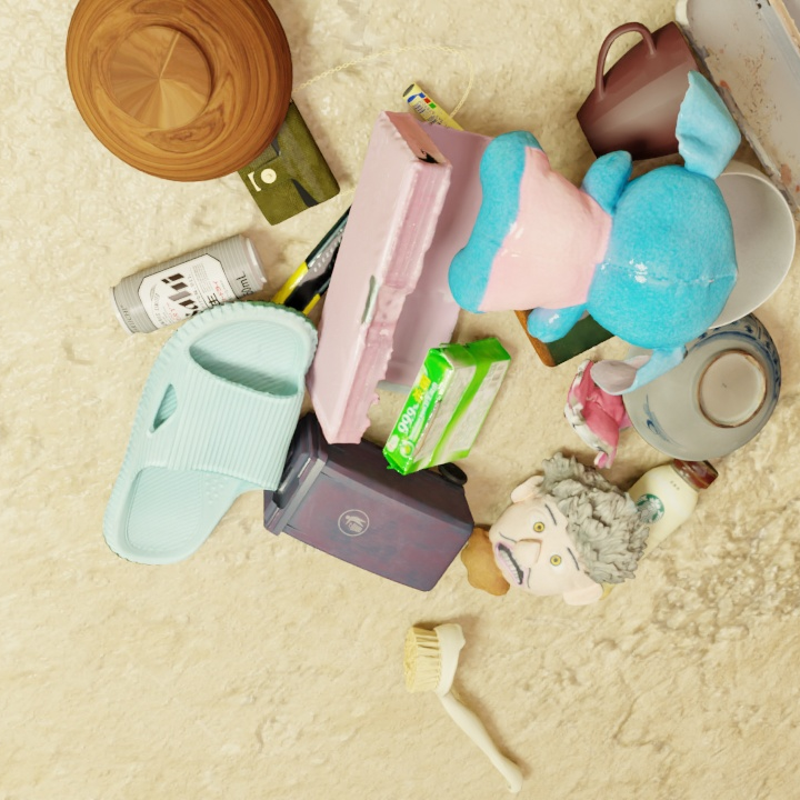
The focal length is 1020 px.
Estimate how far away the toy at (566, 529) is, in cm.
90.3
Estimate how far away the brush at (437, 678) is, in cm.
102.0
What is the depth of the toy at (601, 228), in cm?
69.0
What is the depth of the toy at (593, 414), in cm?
87.8
